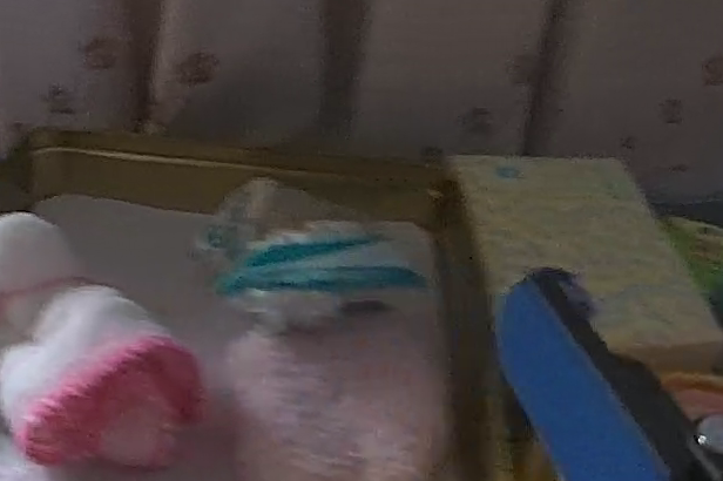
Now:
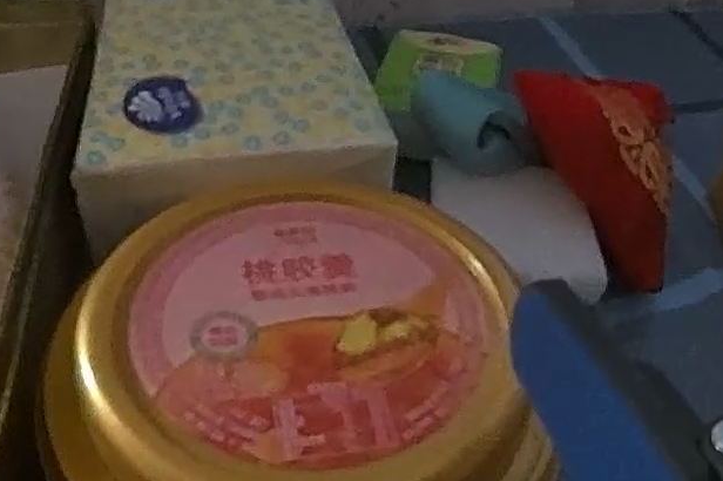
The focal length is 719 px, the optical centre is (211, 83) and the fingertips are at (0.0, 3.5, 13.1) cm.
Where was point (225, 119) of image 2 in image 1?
[615, 313]
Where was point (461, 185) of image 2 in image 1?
out of view
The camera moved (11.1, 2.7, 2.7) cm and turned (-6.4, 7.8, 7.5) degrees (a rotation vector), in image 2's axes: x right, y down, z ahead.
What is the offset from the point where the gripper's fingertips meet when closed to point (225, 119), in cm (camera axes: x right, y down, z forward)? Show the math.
In image 1: (615, 313)
Lens distortion: too large to triangulate
Estimated depth ≈ 20.6 cm
Right of the camera = (x − centre x) × depth / focal length = (225 − 211) × 20.6 / 719 = 0.4 cm
Down from the camera = (y − centre y) × depth / focal length = (119 − 83) × 20.6 / 719 = 1.0 cm
From the fingertips = (right, down, depth) − fingertips = (0.4, 1.0, 20.6) − (0.0, 3.5, 13.1) = (0.4, -2.5, 7.5) cm
Between the fingers? no
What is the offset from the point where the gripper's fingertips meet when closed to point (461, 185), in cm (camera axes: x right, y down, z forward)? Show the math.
In image 1: out of view, so can't triangulate
Estimated depth ≈ 21.2 cm
Right of the camera ≈ 7.7 cm
Down from the camera ≈ 3.2 cm
From the fingertips = (right, down, depth) − fingertips = (7.7, 3.2, 21.2) − (0.0, 3.5, 13.1) = (7.7, -0.3, 8.1) cm
Between the fingers? no
